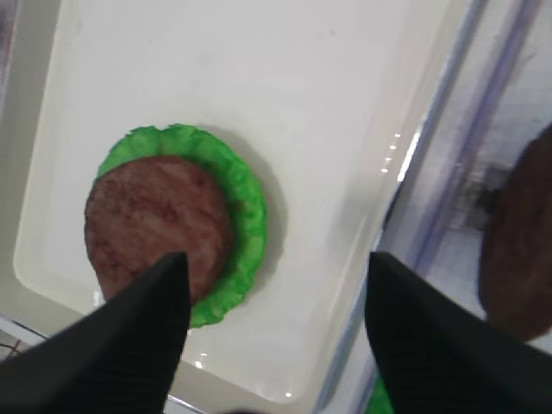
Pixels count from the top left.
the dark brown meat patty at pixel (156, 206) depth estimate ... 22 centimeters
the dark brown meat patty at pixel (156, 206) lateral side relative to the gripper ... Left
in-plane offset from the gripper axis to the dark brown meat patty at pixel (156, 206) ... 6 centimeters left and 2 centimeters down
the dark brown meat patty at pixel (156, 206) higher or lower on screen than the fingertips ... Higher
